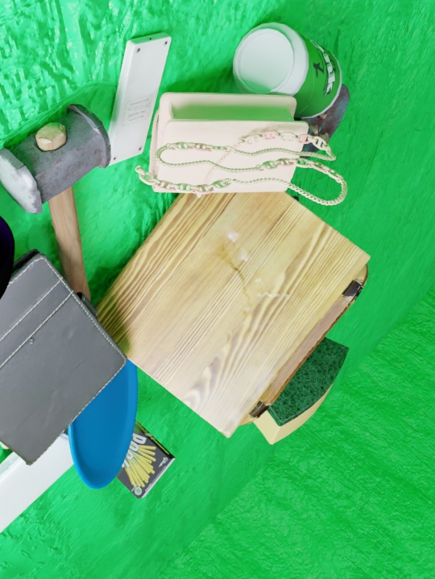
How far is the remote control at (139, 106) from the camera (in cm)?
72.2
